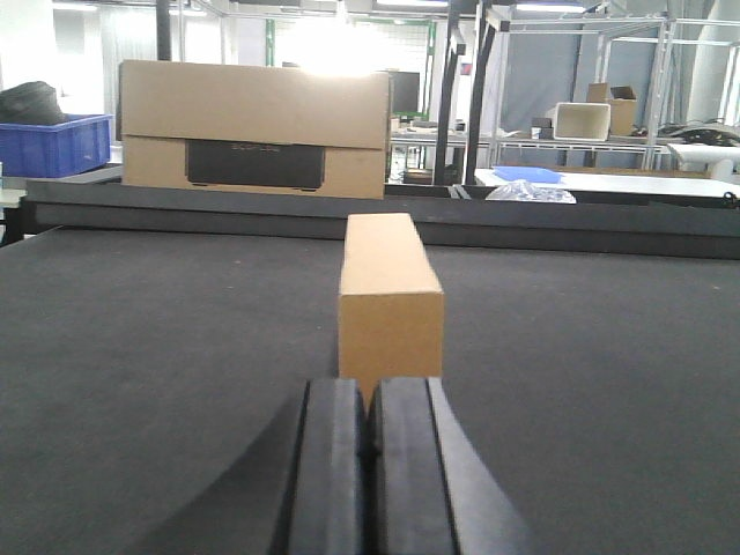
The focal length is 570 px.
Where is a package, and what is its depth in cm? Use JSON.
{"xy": [204, 126], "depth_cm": 101.0}
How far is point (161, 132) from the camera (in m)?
1.012
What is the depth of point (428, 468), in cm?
8.6
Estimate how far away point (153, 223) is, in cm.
103.9
